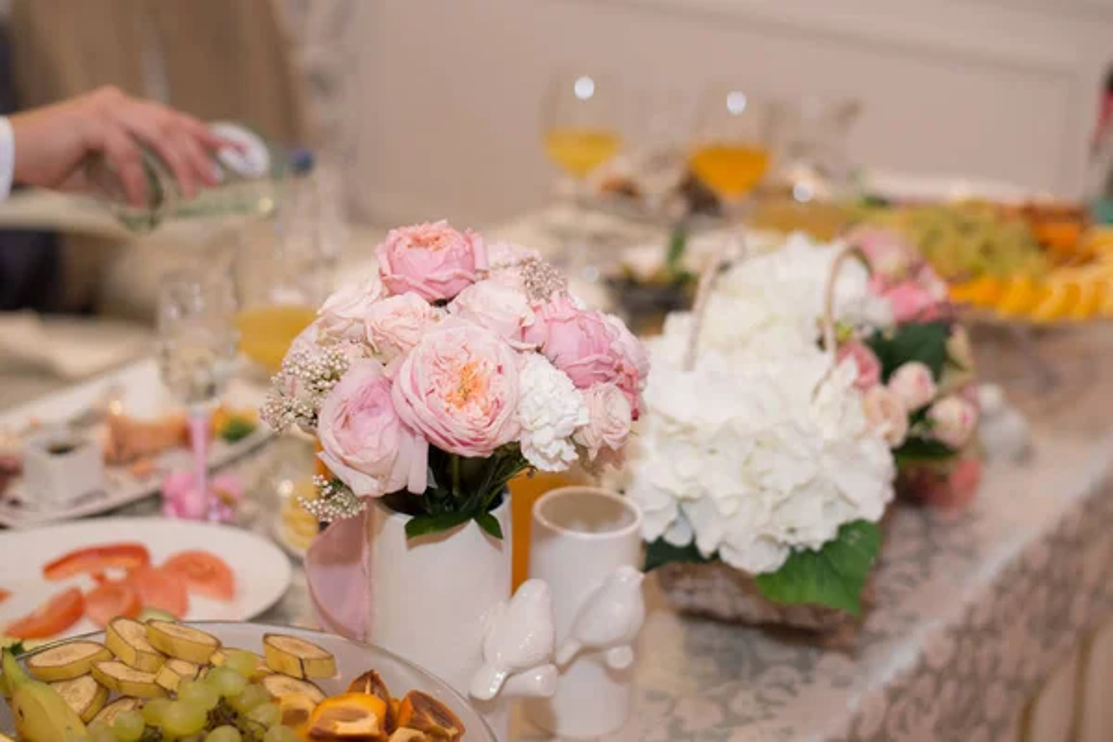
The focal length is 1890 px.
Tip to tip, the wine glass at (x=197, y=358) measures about 0.19 m.
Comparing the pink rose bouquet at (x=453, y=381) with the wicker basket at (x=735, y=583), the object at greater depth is the wicker basket.
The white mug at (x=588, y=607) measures 0.06 m across.
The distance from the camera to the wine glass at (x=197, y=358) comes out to 1.49 m.
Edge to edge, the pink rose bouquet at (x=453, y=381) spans 0.23 m.
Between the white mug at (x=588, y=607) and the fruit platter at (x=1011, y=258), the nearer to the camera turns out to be the white mug.
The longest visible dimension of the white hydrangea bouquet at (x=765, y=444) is 0.27 m.
